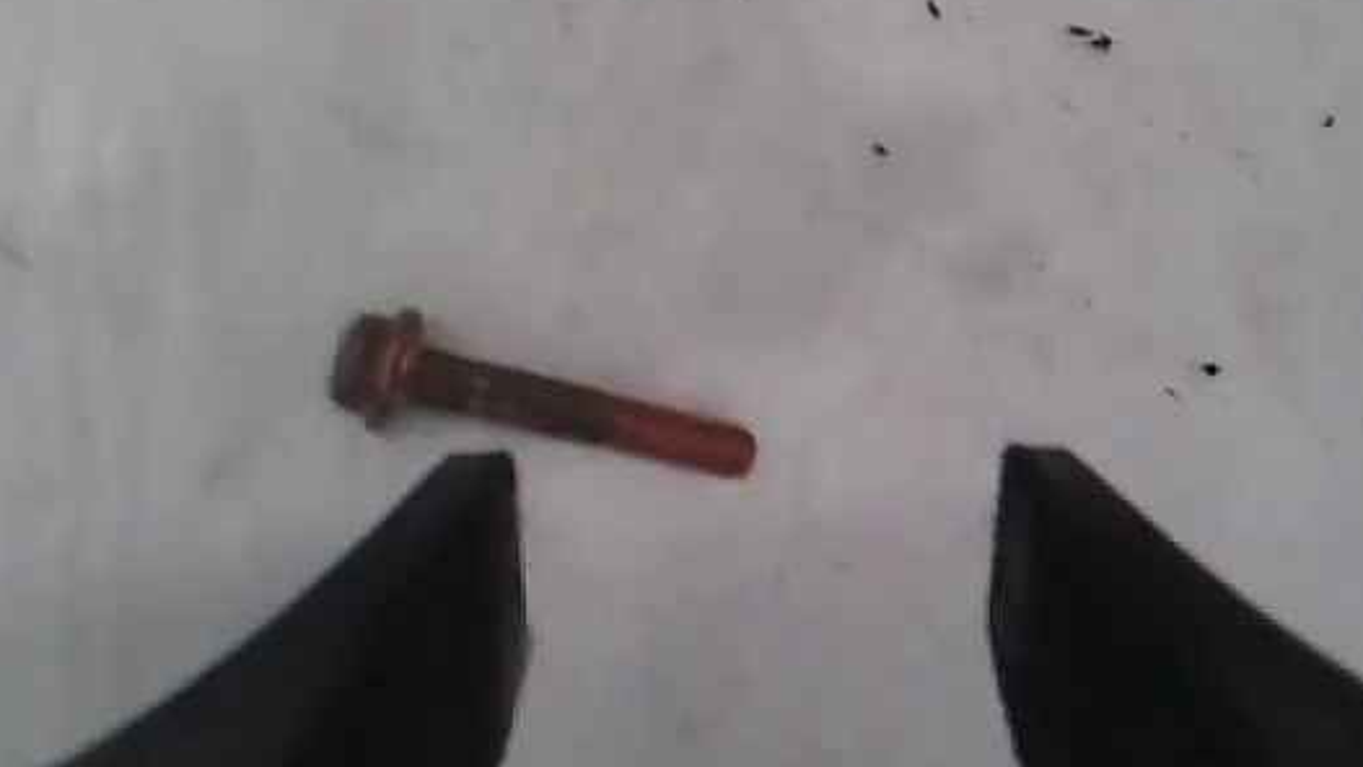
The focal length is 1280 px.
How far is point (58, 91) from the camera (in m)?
0.21
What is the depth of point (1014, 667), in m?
0.11
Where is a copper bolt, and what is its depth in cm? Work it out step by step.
Location: (540, 397)
Endpoints: (335, 361), (684, 409)
Size in pixels = √((684 - 335)² + (409 - 361)²) = 352 px
Real size ≈ 6.3 cm
Distance = focal length · real size / size in pixels = 1280 · 6.3 / 352 = 22.9 cm
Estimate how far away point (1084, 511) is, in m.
0.10
